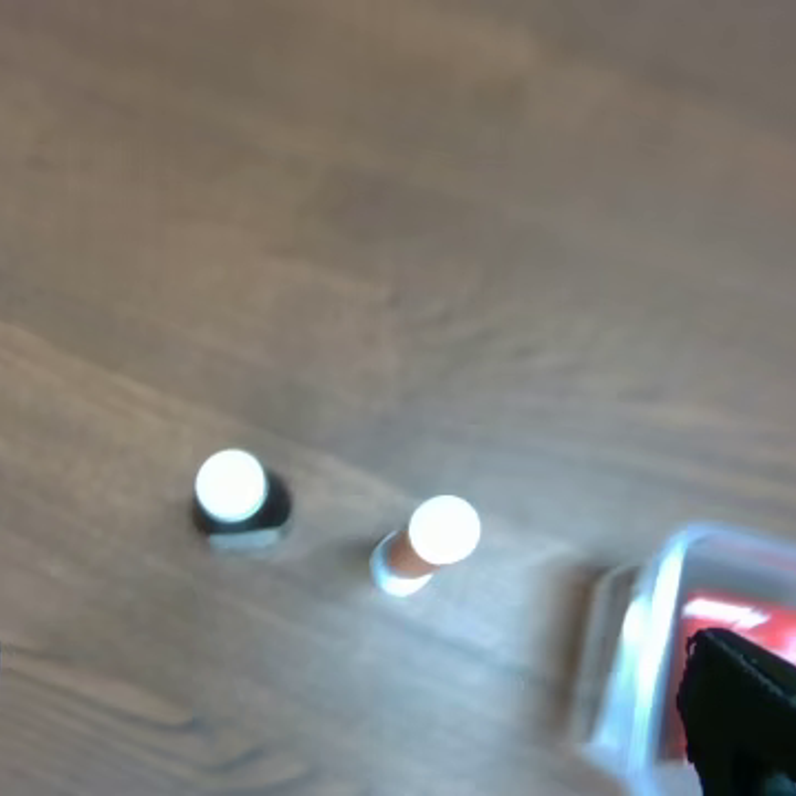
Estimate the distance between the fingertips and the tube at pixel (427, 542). I'd put it at 20.1 centimetres.
